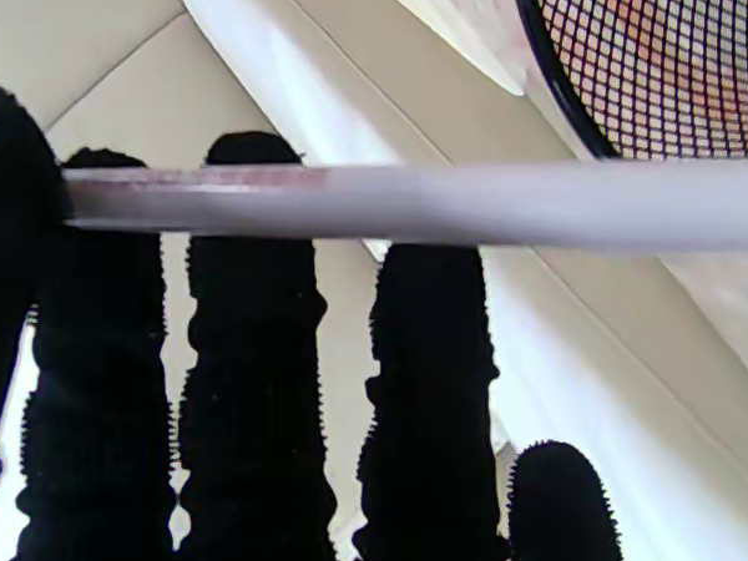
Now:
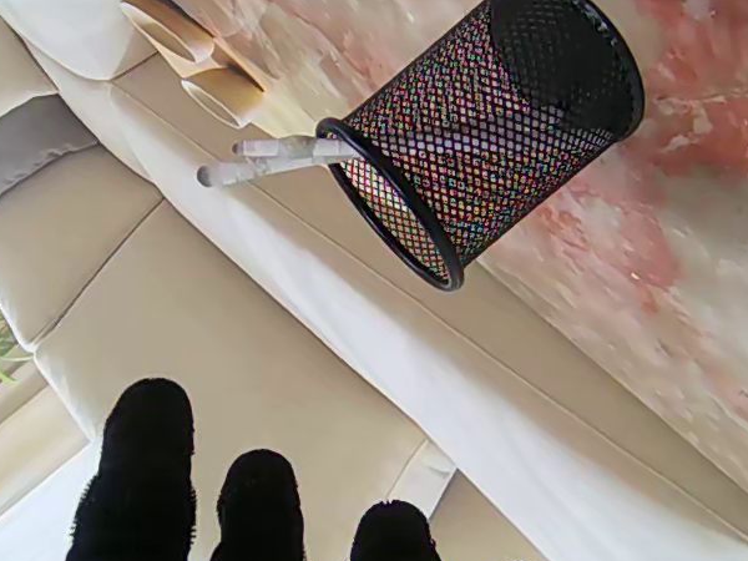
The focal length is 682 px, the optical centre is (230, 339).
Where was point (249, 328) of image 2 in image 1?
hidden
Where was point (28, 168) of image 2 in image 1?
out of view
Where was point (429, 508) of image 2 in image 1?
hidden
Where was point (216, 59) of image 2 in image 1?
out of view
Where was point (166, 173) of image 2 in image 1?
out of view
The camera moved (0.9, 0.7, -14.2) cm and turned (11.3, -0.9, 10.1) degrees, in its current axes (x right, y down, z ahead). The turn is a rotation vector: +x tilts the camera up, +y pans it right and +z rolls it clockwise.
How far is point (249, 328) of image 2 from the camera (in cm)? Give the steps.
Same point in image 1: hidden, so can't triangulate
Depth ≈ 63.7 cm
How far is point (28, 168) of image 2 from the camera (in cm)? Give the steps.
Same point in image 1: out of view, so can't triangulate
Depth ≈ 83.1 cm
